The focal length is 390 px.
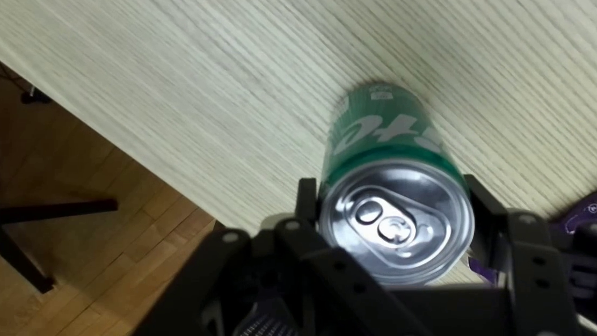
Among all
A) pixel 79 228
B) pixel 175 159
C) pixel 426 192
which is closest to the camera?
pixel 426 192

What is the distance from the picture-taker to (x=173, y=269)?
1352 millimetres

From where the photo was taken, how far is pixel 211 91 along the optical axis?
0.781 ft

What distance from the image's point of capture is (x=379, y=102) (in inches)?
7.30

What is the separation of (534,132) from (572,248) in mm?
122

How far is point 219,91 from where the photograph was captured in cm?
23.7

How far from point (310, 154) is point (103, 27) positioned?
5.61 inches

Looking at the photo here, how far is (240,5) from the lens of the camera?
21.2 centimetres

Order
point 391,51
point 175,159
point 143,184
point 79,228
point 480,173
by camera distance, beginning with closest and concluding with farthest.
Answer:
point 391,51 → point 480,173 → point 175,159 → point 143,184 → point 79,228

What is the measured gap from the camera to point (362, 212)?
14.1 cm

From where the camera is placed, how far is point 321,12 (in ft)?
0.677

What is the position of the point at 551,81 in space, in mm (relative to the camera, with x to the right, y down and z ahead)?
(135, -46, 202)

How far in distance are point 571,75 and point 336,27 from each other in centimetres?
12.6

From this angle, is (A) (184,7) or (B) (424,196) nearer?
(B) (424,196)

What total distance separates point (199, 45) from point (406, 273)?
16.7 centimetres

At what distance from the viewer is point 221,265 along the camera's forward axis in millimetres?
104

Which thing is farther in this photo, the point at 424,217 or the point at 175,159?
the point at 175,159

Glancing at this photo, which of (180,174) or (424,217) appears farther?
(180,174)

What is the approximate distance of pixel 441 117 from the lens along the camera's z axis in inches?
8.72

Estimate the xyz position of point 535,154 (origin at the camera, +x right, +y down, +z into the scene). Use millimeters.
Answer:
(138, -8, 222)

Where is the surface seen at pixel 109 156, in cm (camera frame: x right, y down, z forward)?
(-55.3, -3.3, 117.3)

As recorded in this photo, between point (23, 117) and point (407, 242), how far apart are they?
1334 mm

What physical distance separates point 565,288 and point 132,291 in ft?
5.108
